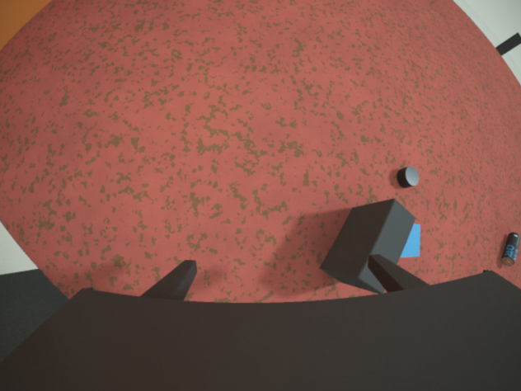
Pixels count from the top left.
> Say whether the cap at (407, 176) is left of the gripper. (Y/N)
N
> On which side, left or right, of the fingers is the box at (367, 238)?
right
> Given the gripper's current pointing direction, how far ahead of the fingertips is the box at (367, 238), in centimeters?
approximately 3.8 cm
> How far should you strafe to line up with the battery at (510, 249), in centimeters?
right: 37.6 cm
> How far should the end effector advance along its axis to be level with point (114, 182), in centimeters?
approximately 6.0 cm
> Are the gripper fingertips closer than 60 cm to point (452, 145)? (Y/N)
Y
